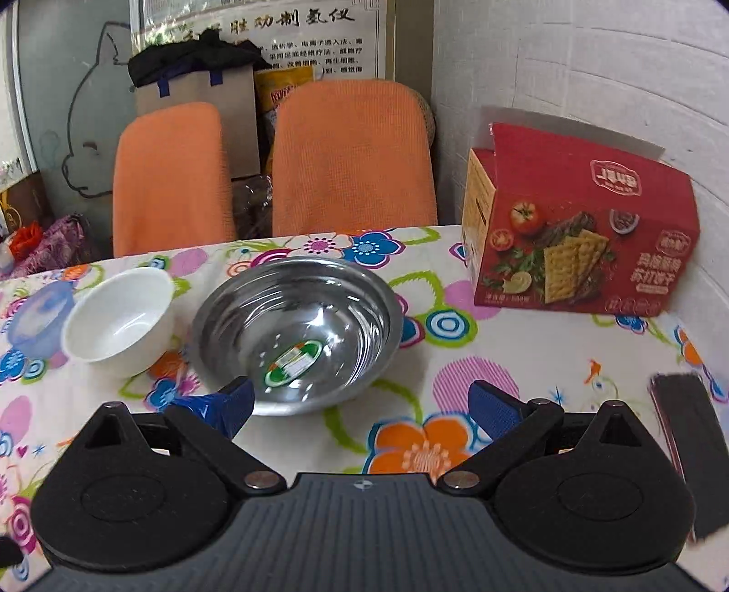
- Tell me whether the surface at 492,72 is closer to the camera than the surface at 205,331.
- No
- For my depth test, please say which of the surface at 621,301 and the surface at 368,419 is the farther object. Use a full sentence.
- Ranking the surface at 621,301 and the surface at 368,419 by depth, the farther comes out as the surface at 621,301.
- Distance of the surface at 354,303 from the lens? Use a full sentence.
- The range from the camera to the surface at 354,303 is 245mm.
- What depth does the camera see the surface at 85,377 at? Use a full sentence.
- Seen from the camera, the surface at 85,377 lies at a depth of 225mm.
- What is the Euclidean distance between the surface at 85,377 and the surface at 492,72? Tell me briefly.
- Straight-line distance, the surface at 85,377 to the surface at 492,72: 883mm.
- What is the distance between the camera and the surface at 478,310? Use a full sentence.
- In this image, the depth of the surface at 478,310 is roughly 290mm.
- Measure the straight-line distance from the surface at 205,331 to the surface at 354,303. Use a full sentence.
- The actual distance between the surface at 205,331 and the surface at 354,303 is close to 108mm.
